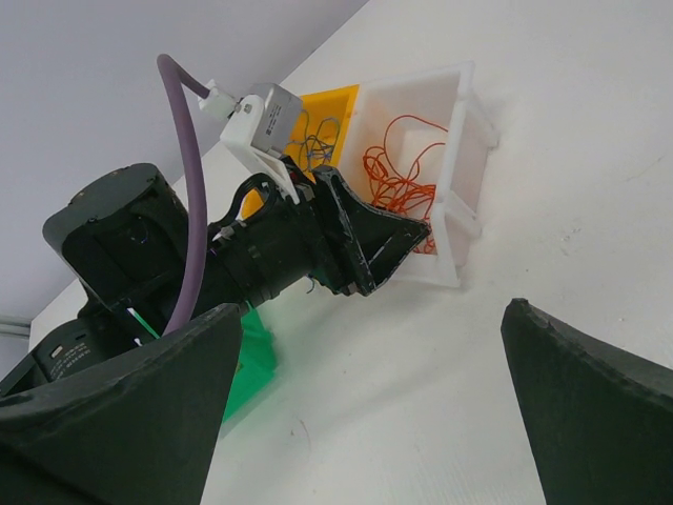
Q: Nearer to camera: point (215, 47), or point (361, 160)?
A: point (361, 160)
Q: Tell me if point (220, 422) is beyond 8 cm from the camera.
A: yes
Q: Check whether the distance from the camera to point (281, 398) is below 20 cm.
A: no
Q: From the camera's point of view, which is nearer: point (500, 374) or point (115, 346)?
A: point (115, 346)
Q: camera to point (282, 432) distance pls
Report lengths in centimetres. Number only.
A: 47.1
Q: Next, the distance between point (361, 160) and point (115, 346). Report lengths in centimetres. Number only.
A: 26.2
